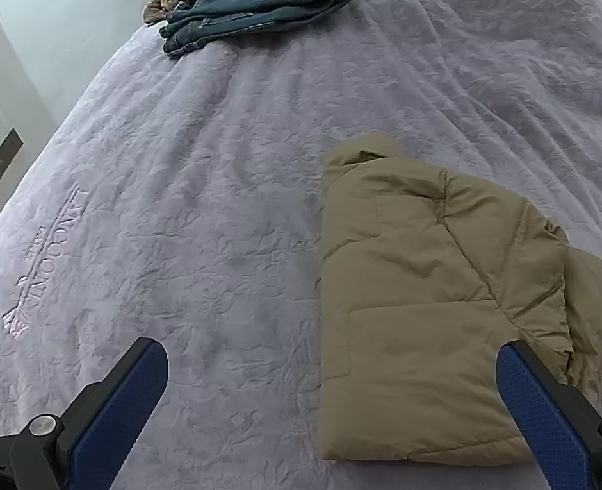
Can you see whether the bed at column 211, row 188 or the spot at pixel column 387, row 64 is farther from the camera?
My answer is the spot at pixel column 387, row 64.

